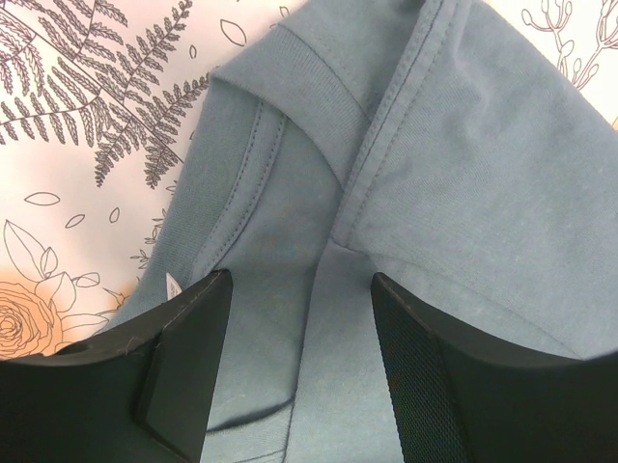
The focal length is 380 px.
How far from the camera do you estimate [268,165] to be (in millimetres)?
140

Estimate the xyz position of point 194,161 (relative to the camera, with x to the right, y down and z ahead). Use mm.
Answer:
(-39, -27, 138)

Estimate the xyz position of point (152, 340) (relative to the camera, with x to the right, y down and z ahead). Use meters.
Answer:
(-0.032, 0.022, 0.080)

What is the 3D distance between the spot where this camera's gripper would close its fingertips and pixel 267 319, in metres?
0.023

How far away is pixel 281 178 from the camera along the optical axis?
14.2 cm

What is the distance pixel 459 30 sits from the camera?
12.1 cm

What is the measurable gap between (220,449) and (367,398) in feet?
0.235

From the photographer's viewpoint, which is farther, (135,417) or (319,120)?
(319,120)

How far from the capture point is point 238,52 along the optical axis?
0.129 m

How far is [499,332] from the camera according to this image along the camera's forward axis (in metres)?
0.165

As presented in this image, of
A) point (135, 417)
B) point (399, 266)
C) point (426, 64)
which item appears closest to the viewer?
point (135, 417)

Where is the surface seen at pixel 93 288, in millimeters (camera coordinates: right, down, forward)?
(-83, 21, 150)

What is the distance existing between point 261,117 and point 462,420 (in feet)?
0.360

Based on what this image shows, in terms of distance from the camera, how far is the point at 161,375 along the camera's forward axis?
8.0 centimetres

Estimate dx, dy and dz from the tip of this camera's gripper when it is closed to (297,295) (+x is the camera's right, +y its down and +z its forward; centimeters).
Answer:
(0.0, 0.7, 0.6)

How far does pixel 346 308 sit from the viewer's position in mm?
157

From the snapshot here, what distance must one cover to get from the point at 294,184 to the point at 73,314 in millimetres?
104

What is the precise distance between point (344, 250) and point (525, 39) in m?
0.098

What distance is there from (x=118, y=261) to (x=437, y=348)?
12.2cm

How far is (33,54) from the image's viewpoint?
12.5cm

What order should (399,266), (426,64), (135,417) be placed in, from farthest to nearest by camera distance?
(399,266) > (426,64) > (135,417)

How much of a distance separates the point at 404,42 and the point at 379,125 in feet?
0.101

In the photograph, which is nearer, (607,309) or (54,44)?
(54,44)

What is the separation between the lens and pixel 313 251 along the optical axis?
150 mm

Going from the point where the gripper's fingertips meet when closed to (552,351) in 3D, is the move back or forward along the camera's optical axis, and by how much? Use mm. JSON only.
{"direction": "forward", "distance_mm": 20}

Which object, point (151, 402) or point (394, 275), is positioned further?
point (394, 275)

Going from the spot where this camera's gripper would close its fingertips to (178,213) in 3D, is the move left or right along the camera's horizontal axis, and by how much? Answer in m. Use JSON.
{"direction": "left", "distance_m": 0.045}
